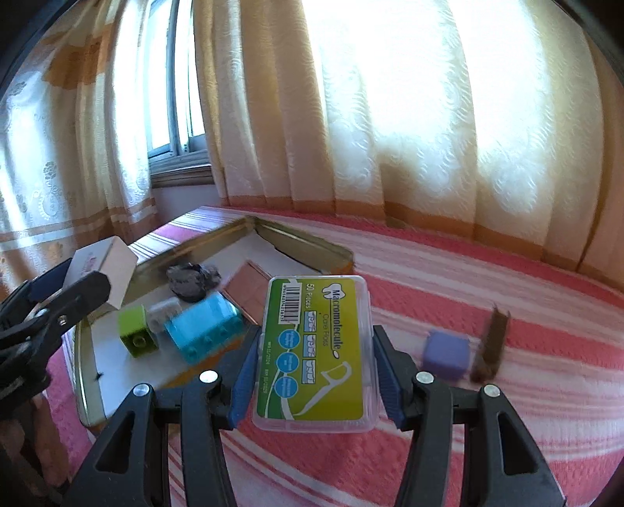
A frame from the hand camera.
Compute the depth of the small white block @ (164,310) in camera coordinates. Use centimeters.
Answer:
The small white block @ (164,310) sits about 18.4 cm away.
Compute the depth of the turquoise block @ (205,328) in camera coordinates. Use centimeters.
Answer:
The turquoise block @ (205,328) sits about 17.7 cm away.
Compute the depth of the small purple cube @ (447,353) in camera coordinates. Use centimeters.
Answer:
The small purple cube @ (447,353) sits about 16.4 cm away.
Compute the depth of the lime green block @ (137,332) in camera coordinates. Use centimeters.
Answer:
The lime green block @ (137,332) sits about 17.1 cm away.
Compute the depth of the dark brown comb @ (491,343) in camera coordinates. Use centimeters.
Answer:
The dark brown comb @ (491,343) sits about 16.8 cm away.
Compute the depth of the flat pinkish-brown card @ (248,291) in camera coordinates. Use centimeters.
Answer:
The flat pinkish-brown card @ (248,291) sits about 20.6 cm away.
